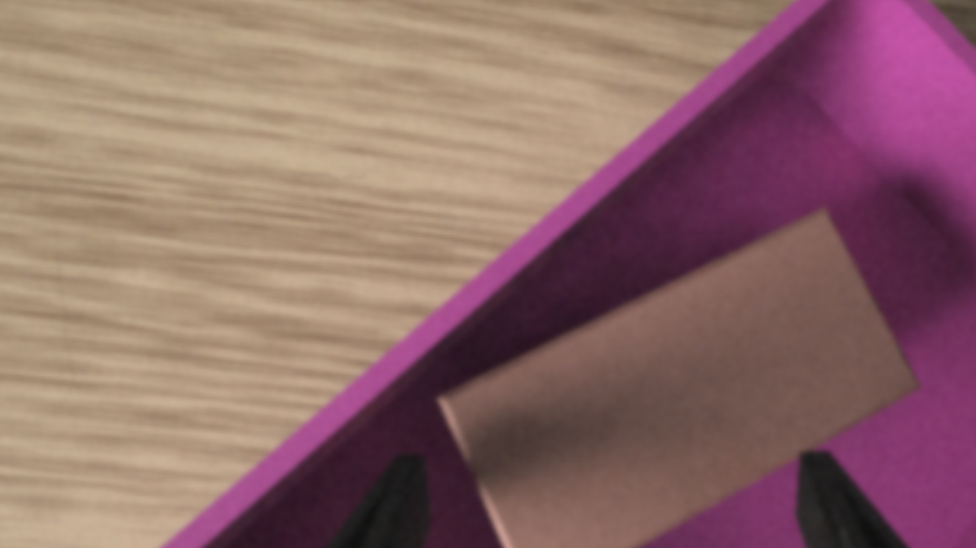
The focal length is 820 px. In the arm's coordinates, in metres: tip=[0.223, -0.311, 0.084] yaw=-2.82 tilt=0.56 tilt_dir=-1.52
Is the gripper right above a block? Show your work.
Block: pixel (676, 402)
Going straight down, the gripper lands at: (602, 477)
Error right in the image ~ 0.014 m
Error up in the image ~ 0.013 m
Image right, in the arm's axes = (cos(yaw), sin(yaw)) = (cos(-2.82), sin(-2.82)) = (-0.949, -0.316)
Image up, in the arm's axes = (-sin(yaw), cos(yaw)) = (0.316, -0.949)
Move = error right * image right + error up * image up = 0.014 * (-0.949, -0.316) + 0.013 * (0.316, -0.949) = (-0.009, -0.017) m
Goal = tip + move = (0.223, -0.311) + (-0.009, -0.017) = (0.214, -0.328) m
Distance to move = sqrt((-0.009)**2 + (-0.017)**2) = 0.019 m
Lined up (within 0.02 m)? 0.019 < 0.02, so yes
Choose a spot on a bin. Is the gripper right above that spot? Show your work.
Bin: pixel (972, 468)
Going straight down, the gripper lands at: (602, 477)
Error right in the image ~ 0.090 m
Error up in the image ~ -0.004 m
Image right, in the arm's axes = (cos(yaw), sin(yaw)) = (cos(-2.82), sin(-2.82)) = (-0.949, -0.316)
Image up, in the arm's axes = (-sin(yaw), cos(yaw)) = (0.316, -0.949)
Move = error right * image right + error up * image up = 0.090 * (-0.949, -0.316) + (-0.004) * (0.316, -0.949) = (-0.087, -0.025) m
Goal = tip + move = (0.223, -0.311) + (-0.087, -0.025) = (0.136, -0.336) m
Distance to move = sqrt((-0.087)**2 + (-0.025)**2) = 0.091 m
Lined up (within 0.02 m)? 0.091 >= 0.02, so no
